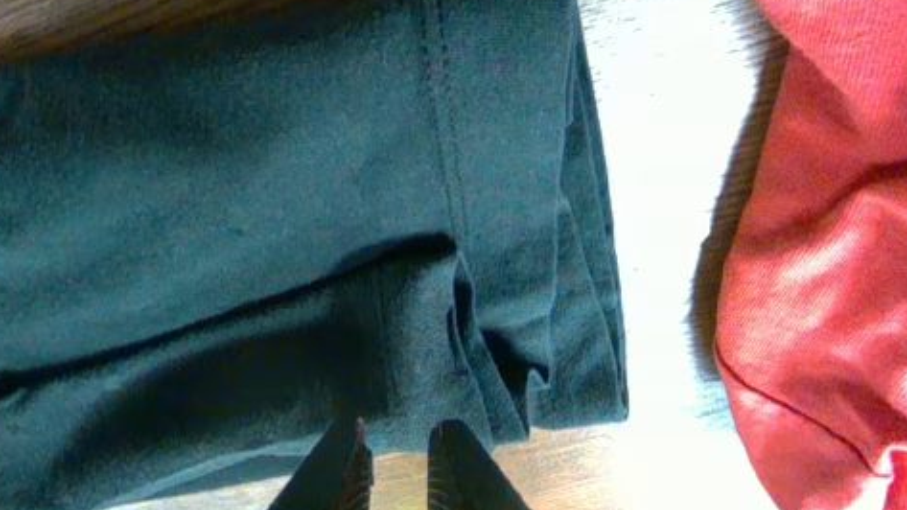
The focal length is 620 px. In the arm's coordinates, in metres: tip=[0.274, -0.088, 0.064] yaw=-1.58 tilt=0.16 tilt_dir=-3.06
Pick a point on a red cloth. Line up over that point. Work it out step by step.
Red cloth: at (869, 300)
Spot straight below the gripper: (394, 227)
Error right in the picture ≈ 0.107 m
Error up in the picture ≈ -0.009 m
Picture right, in the arm's axes = (cos(yaw), sin(yaw)) = (cos(-1.58), sin(-1.58)) = (-0.009, -1.000)
Picture up, in the arm's axes = (-sin(yaw), cos(yaw)) = (1.000, -0.009)
Move = error right · picture right + error up · picture up = 0.107 · (-0.009, -1.000) + (-0.009) · (1.000, -0.009) = (-0.010, -0.107) m
New position = tip + move = (0.274, -0.088) + (-0.010, -0.107) = (0.264, -0.195) m
Distance to move = √((-0.010)² + (-0.107)²) = 0.107 m
Lined up already (within 0.02 m)? 0.107 ≥ 0.02, so no
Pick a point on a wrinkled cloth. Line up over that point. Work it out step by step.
Wrinkled cloth: at (165, 250)
Spot straight below the gripper: (394, 227)
Error right in the picture ≈ -0.055 m
Error up in the picture ≈ -0.007 m
Picture right, in the arm's axes = (cos(yaw), sin(yaw)) = (cos(-1.58), sin(-1.58)) = (-0.009, -1.000)
Picture up, in the arm's axes = (-sin(yaw), cos(yaw)) = (1.000, -0.009)
Move = error right · picture right + error up · picture up = -0.055 · (-0.009, -1.000) + (-0.007) · (1.000, -0.009) = (-0.007, 0.055) m
New position = tip + move = (0.274, -0.088) + (-0.007, 0.055) = (0.267, -0.033) m
Distance to move = √((-0.007)² + 0.055²) = 0.055 m
Lined up already (within 0.02 m)? 0.055 ≥ 0.02, so no
